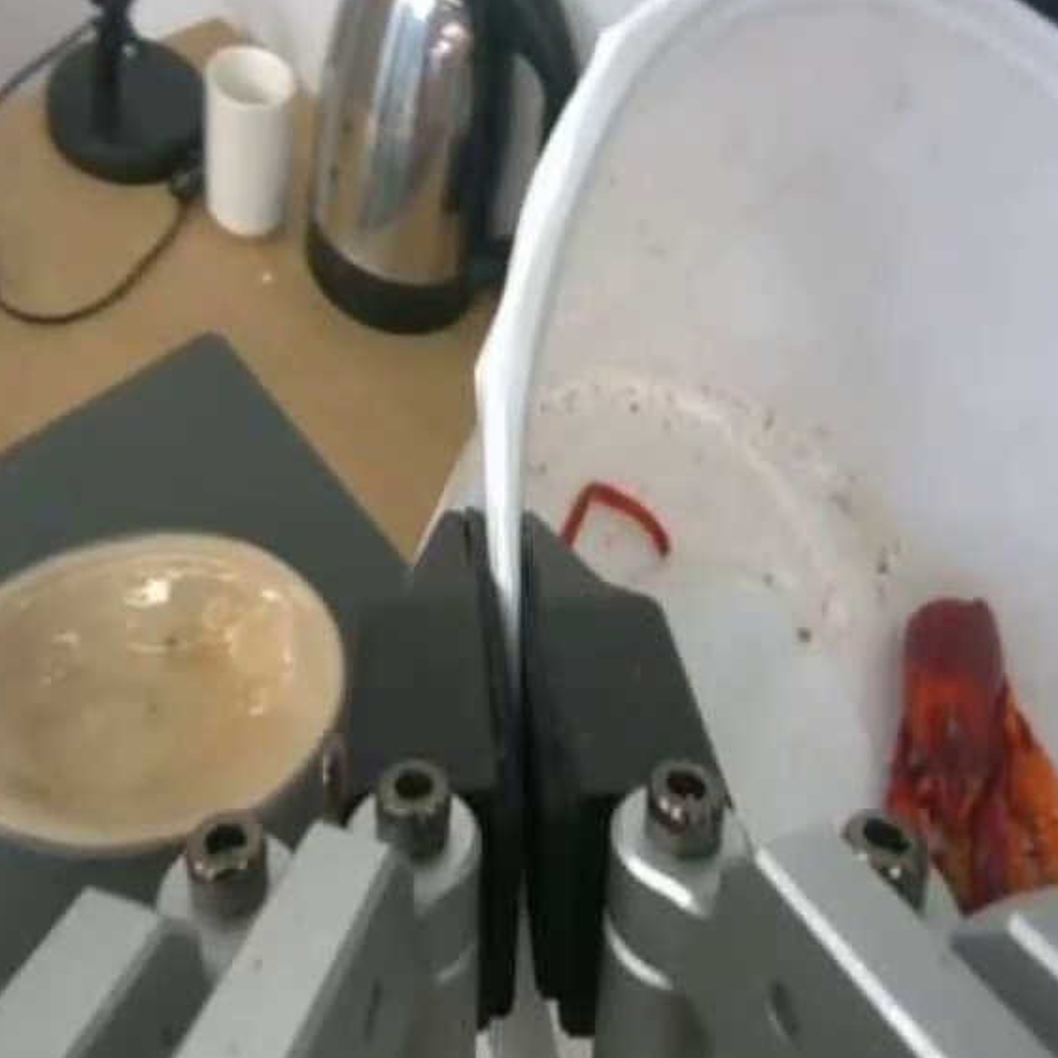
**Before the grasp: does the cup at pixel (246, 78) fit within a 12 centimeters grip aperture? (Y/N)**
Y

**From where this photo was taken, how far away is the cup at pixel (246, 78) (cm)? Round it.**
74

